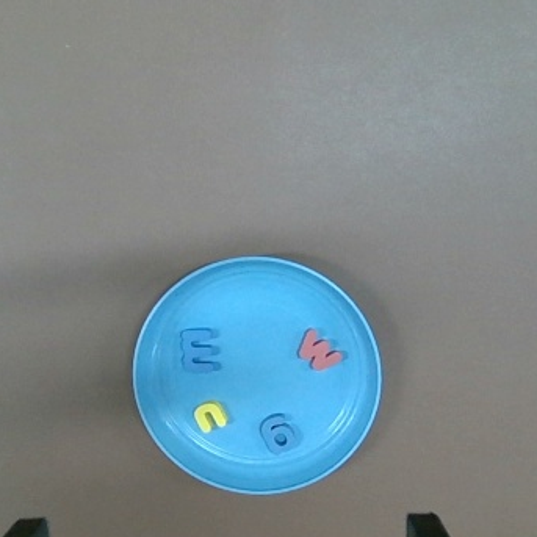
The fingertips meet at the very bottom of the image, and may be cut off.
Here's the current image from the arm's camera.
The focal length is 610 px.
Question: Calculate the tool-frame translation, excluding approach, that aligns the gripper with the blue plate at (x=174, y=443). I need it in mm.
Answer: left: 65 and down: 95

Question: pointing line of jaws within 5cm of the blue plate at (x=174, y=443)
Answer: no

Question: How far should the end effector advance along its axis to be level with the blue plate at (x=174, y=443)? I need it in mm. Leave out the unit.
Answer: 330

